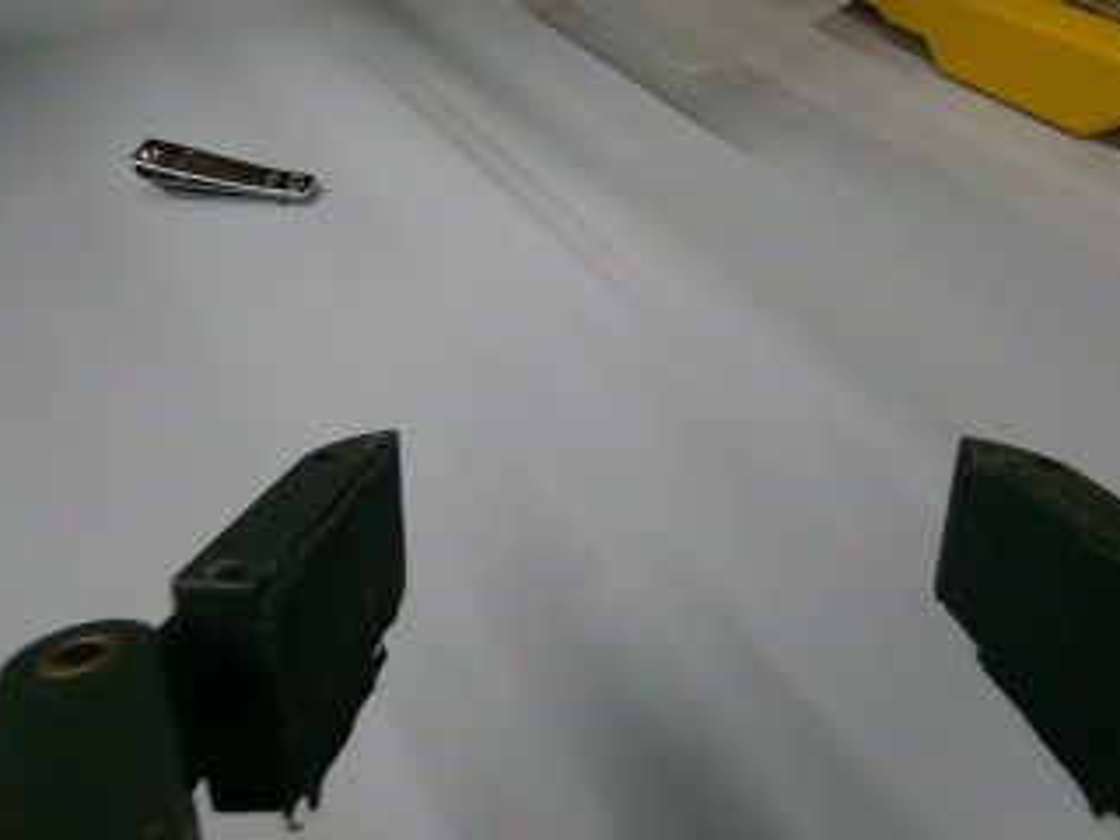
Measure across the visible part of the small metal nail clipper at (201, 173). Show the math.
Real size ≈ 5.9 cm
Opposite edges: (130, 157), (311, 198)
Size in the image = √((311 − 130)² + (198 − 157)²) = 186 px
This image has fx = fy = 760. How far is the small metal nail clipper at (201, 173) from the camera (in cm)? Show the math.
Distance = focal length × real size ÷ size in the image = 760 × 5.9 ÷ 186 = 24.1 cm
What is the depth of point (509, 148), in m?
0.234
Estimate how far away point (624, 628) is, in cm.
14.3
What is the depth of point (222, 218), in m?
0.230
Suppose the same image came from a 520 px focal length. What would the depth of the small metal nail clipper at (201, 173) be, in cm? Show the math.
Distance = focal length × real size ÷ size in the image = 520 × 5.9 ÷ 186 = 16.5 cm
